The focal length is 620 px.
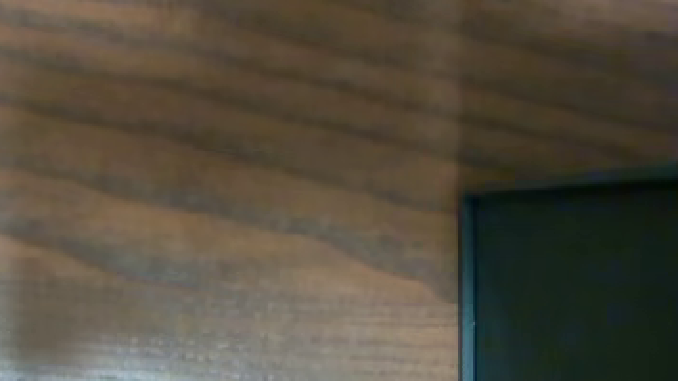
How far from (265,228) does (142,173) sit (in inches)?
1.34

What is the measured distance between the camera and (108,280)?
0.485 ft

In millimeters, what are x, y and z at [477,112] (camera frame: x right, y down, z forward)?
(36, -20, 174)

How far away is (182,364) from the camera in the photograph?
15.2cm

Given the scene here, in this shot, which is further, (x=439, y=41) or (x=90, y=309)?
(x=439, y=41)

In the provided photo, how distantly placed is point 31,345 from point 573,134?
0.153 meters

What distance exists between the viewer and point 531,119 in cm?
17.8

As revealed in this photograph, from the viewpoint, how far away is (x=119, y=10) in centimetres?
15.1

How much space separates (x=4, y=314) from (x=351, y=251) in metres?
0.089

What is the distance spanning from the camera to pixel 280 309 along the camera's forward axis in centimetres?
15.9

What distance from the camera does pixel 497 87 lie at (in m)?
0.176

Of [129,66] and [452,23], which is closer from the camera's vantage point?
[129,66]

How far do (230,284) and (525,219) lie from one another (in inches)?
2.81

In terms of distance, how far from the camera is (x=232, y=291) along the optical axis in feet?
0.511

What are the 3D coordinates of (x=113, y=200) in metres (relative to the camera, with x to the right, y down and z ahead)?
(-0.056, 0.002, 0.149)

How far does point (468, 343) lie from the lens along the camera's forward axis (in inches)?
6.57

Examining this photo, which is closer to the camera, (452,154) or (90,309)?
(90,309)

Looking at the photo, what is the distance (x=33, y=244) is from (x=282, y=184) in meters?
0.064

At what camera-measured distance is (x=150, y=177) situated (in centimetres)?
15.2

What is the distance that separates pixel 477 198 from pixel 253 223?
58 millimetres

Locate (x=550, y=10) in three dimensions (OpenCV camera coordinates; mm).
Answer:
(55, -47, 181)
